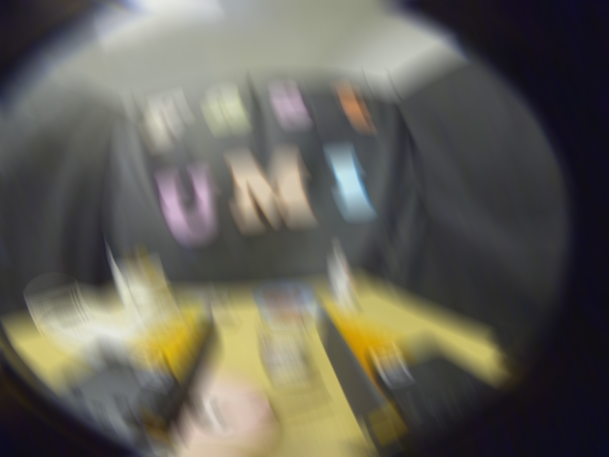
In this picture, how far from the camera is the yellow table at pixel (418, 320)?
44.6 cm
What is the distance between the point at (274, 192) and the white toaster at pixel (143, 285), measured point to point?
71.3 cm
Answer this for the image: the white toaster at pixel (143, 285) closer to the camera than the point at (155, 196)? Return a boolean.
True
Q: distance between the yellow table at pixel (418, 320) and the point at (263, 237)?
74.2 cm
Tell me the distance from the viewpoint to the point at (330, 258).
94.2 cm
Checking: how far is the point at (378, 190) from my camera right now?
96.2 cm
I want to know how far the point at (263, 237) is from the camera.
93.8 cm
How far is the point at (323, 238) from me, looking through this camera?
95.7 cm
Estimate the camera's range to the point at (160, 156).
86.1 cm
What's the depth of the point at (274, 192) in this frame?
95.2 cm
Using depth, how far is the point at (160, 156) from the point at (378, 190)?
115.6 cm
